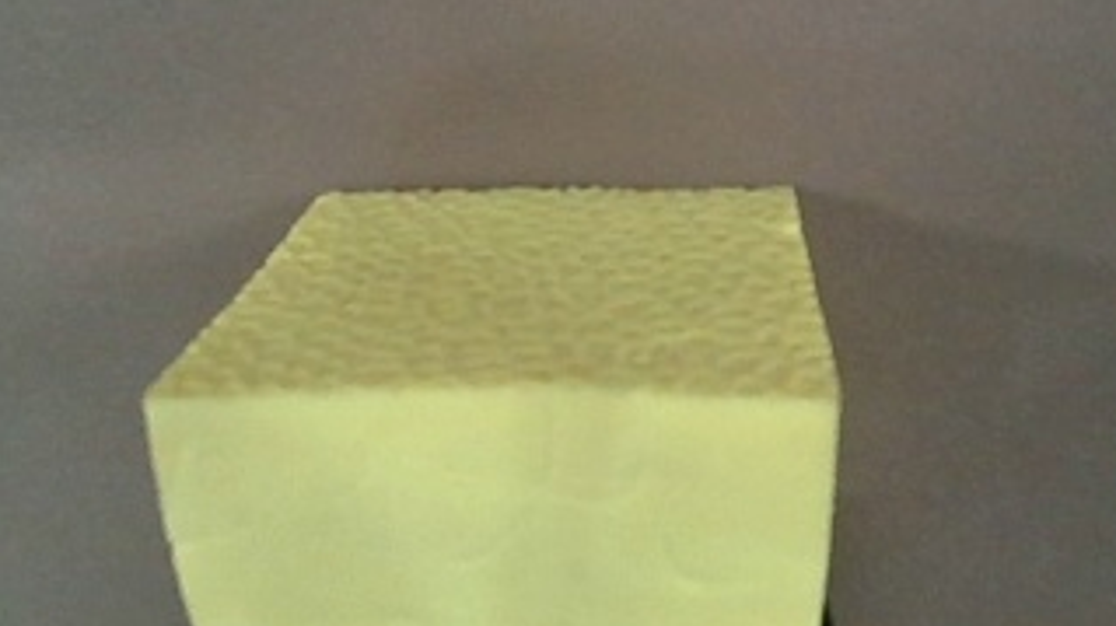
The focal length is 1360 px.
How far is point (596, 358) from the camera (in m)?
0.119
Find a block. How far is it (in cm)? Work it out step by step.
Pixel: (495, 449)
Opposite edges: (180, 585), (823, 585)
Size in pixels = 823 − 180 = 643 px
Physical size ≈ 5.6 cm
Distance = focal length × physical size / size in pixels = 1360 × 5.6 / 643 = 11.8 cm
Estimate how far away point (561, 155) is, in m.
0.168
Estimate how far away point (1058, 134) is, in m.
0.162
